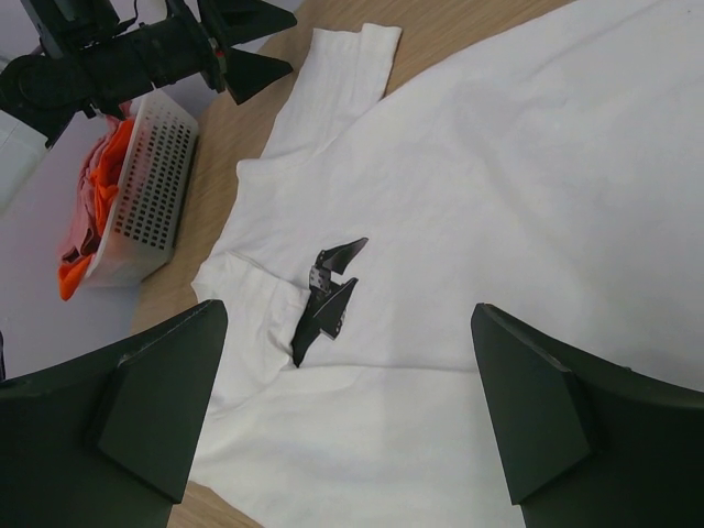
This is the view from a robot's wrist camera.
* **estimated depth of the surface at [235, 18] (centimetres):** 41.9
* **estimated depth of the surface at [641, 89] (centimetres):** 19.9
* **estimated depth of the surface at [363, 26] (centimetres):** 40.1
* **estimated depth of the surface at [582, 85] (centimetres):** 22.3
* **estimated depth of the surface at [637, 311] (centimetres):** 17.6
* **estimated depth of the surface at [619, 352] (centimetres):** 17.6
